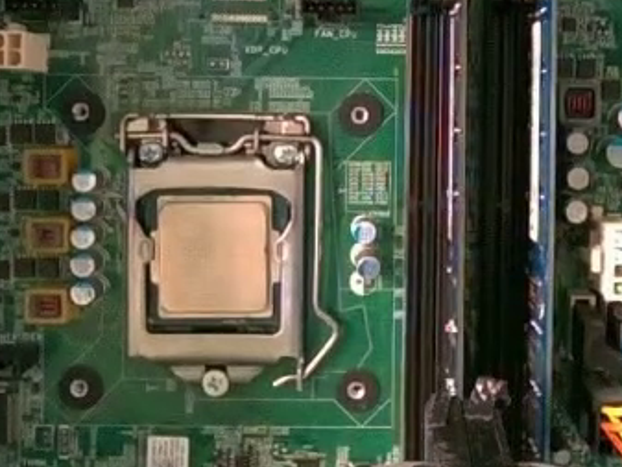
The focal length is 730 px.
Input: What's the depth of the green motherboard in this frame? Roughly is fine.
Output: 197 millimetres
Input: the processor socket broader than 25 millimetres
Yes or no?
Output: yes
